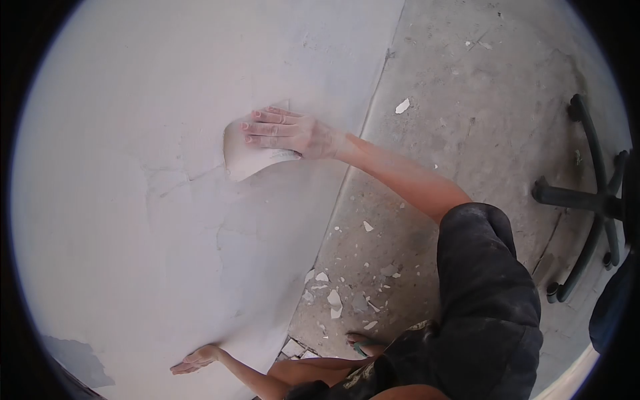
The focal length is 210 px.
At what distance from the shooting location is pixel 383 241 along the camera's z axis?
541 mm

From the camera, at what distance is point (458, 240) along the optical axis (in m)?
0.207

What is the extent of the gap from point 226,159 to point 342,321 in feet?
2.157

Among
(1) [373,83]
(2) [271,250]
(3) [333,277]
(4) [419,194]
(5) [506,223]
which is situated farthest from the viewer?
(3) [333,277]

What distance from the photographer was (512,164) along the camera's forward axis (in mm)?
346

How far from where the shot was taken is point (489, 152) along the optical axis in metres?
0.370

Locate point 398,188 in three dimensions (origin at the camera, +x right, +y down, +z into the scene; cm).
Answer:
(11.2, -2.0, 30.1)

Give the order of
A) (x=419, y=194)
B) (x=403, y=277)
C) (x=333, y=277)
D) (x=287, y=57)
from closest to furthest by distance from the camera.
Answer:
(x=287, y=57) → (x=419, y=194) → (x=403, y=277) → (x=333, y=277)

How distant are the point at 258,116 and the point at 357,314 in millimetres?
640

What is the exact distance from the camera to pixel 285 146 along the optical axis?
0.904 feet

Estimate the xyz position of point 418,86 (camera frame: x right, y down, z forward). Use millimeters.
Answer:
(241, -300, 434)

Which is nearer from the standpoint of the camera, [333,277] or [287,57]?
[287,57]

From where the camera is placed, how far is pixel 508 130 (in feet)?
1.094

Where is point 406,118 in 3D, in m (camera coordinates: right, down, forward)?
(0.208, -0.212, 0.467)

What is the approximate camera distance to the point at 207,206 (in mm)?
247

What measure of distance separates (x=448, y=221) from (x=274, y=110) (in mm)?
289

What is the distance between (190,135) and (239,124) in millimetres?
66

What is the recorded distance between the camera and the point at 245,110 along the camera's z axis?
0.756 ft

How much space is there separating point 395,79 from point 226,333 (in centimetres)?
79.8

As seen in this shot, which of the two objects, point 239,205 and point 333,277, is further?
point 333,277

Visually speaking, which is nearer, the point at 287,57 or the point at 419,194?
the point at 287,57

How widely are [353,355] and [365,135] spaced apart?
819 millimetres

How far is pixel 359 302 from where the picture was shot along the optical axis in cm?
59.9
